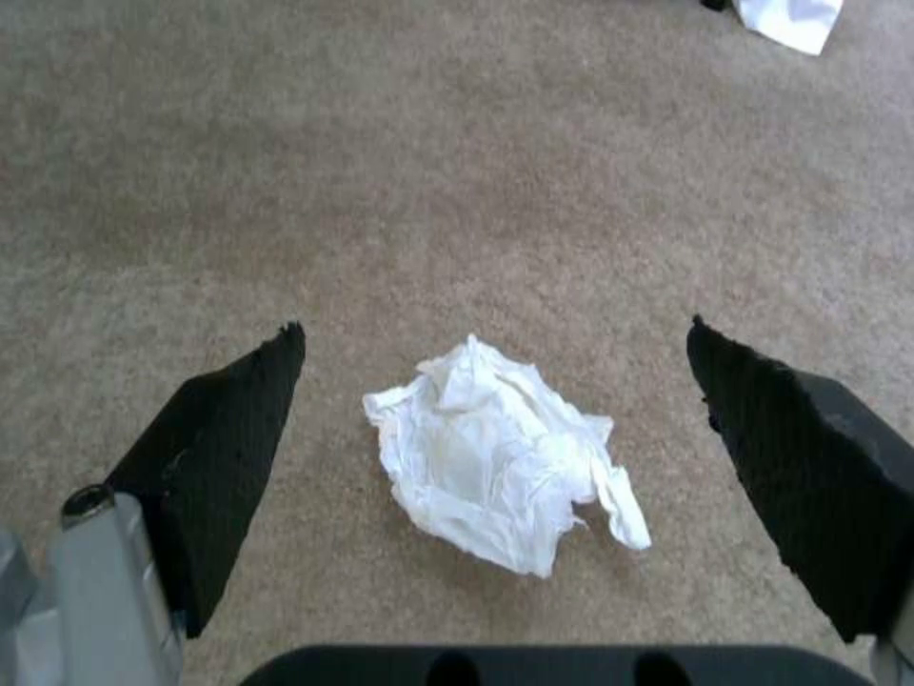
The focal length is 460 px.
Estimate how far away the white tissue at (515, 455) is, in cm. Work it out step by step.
True size ≈ 10.5 cm
Opposite edges: (393, 496), (613, 423)
Apparent size = √((613 − 393)² + (496 − 423)²) = 232 px
Distance = focal length × true size / apparent size = 460 × 10.5 / 232 = 20.8 cm
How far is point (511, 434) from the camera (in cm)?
19.9
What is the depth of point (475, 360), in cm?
20.8
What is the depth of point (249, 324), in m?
0.249
